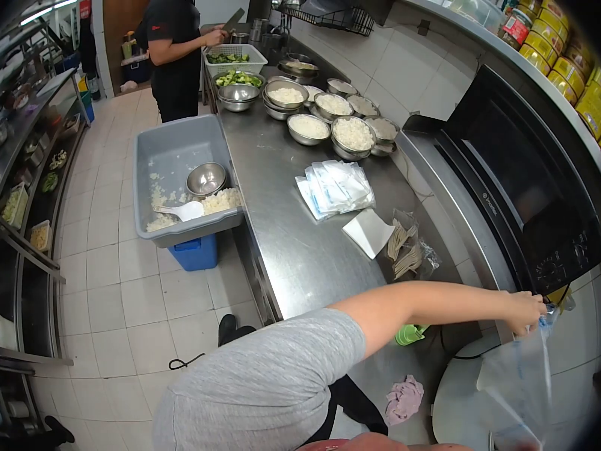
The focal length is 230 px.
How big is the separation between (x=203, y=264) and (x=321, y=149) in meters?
0.86

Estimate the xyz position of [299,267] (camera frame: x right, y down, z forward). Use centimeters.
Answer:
(-0.2, 10.8, 58.7)

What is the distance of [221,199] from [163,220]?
258 mm

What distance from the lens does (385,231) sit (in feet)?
2.33

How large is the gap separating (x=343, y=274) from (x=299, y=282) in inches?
4.93

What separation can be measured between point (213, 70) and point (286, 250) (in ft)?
3.47

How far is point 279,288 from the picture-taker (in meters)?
0.55

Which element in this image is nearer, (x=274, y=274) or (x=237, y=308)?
(x=274, y=274)

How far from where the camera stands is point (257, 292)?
117.2 cm

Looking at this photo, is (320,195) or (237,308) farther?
(237,308)

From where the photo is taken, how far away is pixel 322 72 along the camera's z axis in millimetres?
1154

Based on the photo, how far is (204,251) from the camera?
3.509 ft

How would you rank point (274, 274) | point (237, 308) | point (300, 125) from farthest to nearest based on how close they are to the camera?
point (237, 308), point (300, 125), point (274, 274)

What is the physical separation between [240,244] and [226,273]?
195mm

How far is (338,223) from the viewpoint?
69.9 centimetres

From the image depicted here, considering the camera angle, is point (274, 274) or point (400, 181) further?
point (400, 181)

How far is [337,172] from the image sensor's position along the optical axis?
2.364ft

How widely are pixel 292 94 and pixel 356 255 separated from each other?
2.185 ft

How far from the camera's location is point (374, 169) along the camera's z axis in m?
0.96

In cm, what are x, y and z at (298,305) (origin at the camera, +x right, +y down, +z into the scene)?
(-0.4, 19.4, 53.8)

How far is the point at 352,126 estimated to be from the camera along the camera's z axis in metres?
0.77

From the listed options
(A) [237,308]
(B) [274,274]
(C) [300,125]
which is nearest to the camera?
(B) [274,274]

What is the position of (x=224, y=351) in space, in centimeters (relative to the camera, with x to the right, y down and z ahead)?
(-5.6, 9.4, 14.7)
